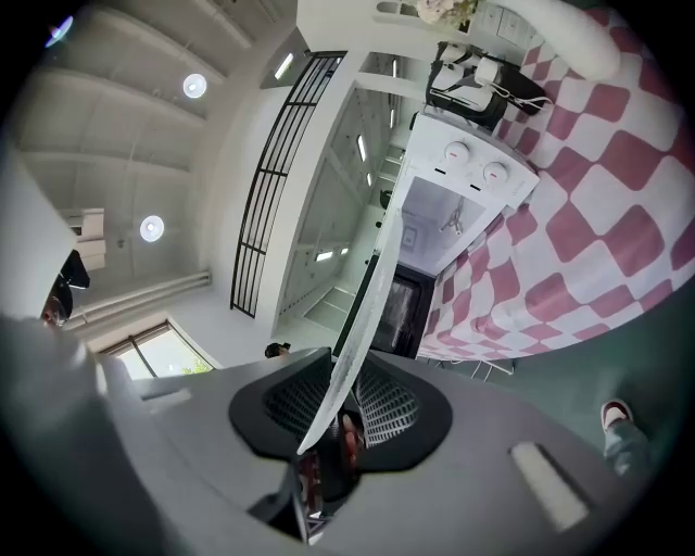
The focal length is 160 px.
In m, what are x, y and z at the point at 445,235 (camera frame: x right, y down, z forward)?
(0.325, -0.131, 0.496)

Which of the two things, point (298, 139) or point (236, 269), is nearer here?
point (298, 139)

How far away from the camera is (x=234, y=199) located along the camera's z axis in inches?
105.55

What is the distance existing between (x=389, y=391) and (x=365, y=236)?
17.692 ft

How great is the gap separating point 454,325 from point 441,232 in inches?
13.53

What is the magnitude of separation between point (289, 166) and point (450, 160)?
3.193m

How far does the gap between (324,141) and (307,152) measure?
316 millimetres

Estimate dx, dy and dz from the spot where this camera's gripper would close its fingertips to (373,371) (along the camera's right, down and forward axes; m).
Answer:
(0.021, 0.005, -0.019)

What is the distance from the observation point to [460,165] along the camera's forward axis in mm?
209

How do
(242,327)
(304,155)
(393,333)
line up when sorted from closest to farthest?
1. (393,333)
2. (304,155)
3. (242,327)

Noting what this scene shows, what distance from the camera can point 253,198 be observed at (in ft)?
8.979

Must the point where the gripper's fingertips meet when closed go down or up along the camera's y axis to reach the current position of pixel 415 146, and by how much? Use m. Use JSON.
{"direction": "up", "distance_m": 0.268}

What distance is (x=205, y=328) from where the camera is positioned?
2601 mm

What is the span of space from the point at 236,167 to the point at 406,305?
3812 mm

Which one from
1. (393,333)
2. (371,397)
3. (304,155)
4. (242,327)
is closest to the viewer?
(371,397)

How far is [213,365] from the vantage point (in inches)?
88.06

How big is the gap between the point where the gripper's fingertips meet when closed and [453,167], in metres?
0.320

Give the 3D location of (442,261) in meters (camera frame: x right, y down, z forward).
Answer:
(0.288, -0.040, 0.464)

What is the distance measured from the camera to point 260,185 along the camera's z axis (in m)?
2.668

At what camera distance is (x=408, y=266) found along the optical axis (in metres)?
0.551

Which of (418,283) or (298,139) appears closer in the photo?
(418,283)

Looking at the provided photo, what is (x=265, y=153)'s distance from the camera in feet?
8.175

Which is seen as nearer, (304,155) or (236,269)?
(304,155)

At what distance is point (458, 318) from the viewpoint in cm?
34.3

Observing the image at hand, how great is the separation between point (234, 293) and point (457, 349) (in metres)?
4.167

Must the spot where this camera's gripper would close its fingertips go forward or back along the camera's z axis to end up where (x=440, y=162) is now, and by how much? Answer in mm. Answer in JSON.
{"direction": "forward", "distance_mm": 119}

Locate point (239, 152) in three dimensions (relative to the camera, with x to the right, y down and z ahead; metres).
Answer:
(-2.151, -2.386, 2.408)
